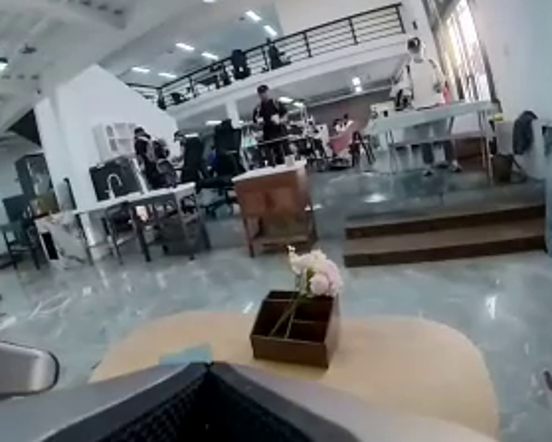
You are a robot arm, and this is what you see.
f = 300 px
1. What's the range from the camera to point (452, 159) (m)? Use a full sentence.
The camera is separated from point (452, 159) by 3.151 m.
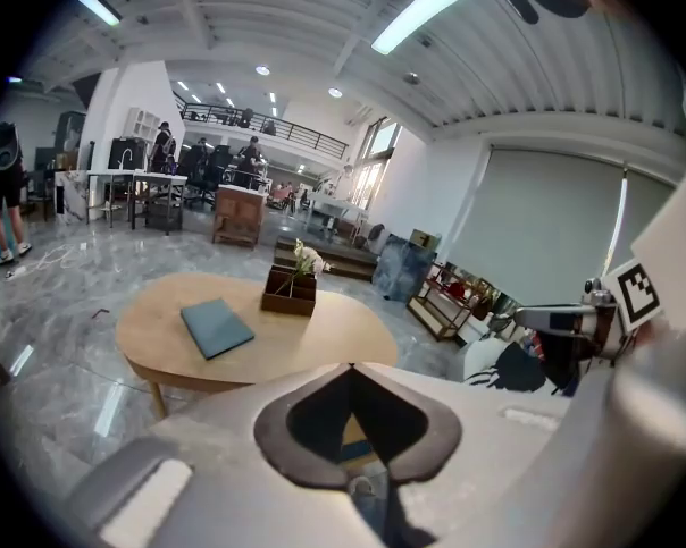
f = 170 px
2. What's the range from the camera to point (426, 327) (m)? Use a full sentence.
The camera is separated from point (426, 327) by 1.735 m.
